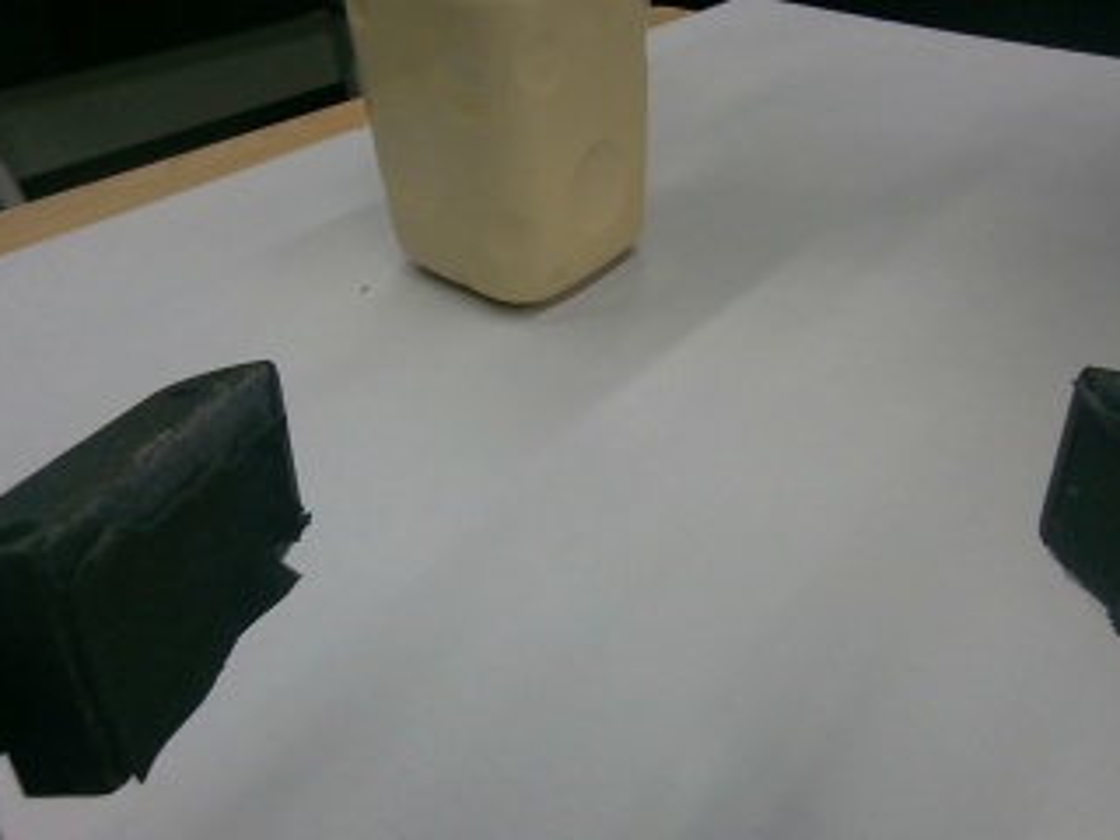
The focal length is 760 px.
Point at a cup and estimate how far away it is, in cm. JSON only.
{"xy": [512, 141], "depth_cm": 23.5}
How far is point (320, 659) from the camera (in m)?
0.17
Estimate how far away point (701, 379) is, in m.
0.26
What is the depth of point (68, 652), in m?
0.06
